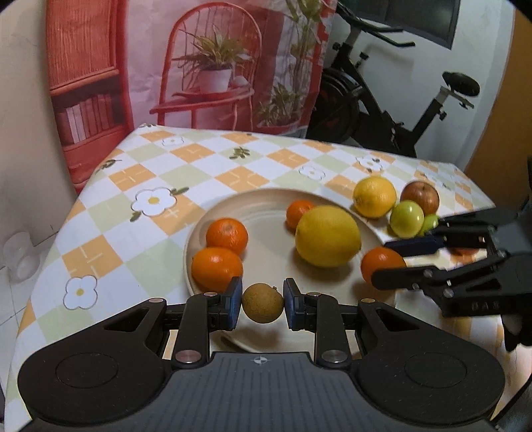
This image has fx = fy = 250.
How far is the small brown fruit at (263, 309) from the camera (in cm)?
14.9
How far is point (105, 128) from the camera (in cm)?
52.7
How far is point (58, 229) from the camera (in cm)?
78.8
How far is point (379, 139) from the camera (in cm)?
119.4
